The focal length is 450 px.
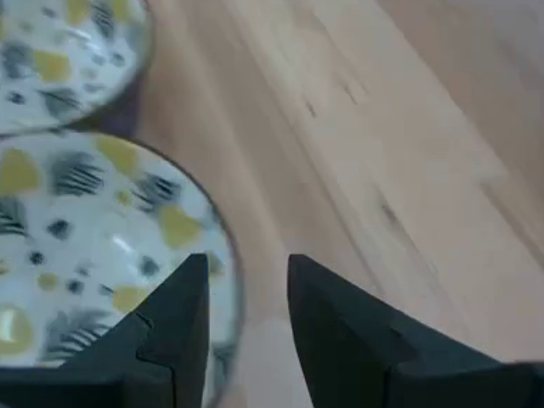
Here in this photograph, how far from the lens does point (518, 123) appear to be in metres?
0.282

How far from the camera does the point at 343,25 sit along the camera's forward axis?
31.0 centimetres

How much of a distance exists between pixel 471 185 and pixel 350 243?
77 mm

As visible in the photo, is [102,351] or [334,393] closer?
[102,351]

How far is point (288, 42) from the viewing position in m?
0.300

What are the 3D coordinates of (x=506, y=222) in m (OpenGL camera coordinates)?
(0.119, -0.009, -0.252)

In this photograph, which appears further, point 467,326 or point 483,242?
point 483,242

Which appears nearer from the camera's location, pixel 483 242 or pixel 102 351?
pixel 102 351

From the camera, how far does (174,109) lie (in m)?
0.270

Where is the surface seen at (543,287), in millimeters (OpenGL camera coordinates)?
(128, -39, -238)

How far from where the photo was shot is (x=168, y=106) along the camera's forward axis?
270 mm

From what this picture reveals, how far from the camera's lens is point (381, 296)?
22.9cm

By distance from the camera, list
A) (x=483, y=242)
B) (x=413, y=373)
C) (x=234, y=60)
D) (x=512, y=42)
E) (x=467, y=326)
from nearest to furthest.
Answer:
1. (x=413, y=373)
2. (x=467, y=326)
3. (x=483, y=242)
4. (x=234, y=60)
5. (x=512, y=42)

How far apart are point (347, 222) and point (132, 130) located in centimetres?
13.4

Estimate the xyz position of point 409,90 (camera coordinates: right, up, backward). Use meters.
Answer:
(0.082, 0.069, -0.288)

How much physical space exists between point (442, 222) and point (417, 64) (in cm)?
10.9

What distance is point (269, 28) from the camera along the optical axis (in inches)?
12.01

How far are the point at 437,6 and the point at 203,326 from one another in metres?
0.312

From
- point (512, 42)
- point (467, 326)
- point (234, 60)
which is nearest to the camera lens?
point (467, 326)

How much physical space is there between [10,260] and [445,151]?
0.751ft

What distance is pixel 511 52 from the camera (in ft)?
1.010

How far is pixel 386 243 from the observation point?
0.241 m

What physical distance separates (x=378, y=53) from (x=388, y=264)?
0.142 m
